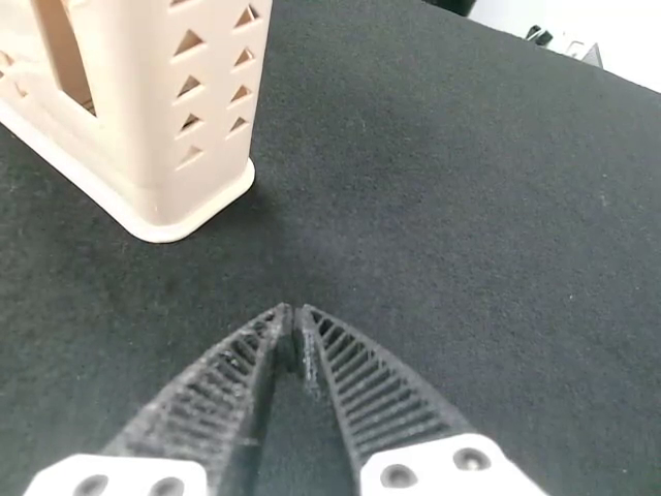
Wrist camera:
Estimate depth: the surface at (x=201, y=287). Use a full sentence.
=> The camera is separated from the surface at (x=201, y=287) by 18.8cm.
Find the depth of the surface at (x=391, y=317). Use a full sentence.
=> From the lens, the surface at (x=391, y=317) is about 20.1cm away.
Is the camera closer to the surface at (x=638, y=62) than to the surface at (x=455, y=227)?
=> no
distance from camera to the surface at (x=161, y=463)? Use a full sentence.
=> From the look of it, the surface at (x=161, y=463) is 7.6cm from the camera.
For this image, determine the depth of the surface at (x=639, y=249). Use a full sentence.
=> The z-distance from the camera to the surface at (x=639, y=249) is 25.6cm.
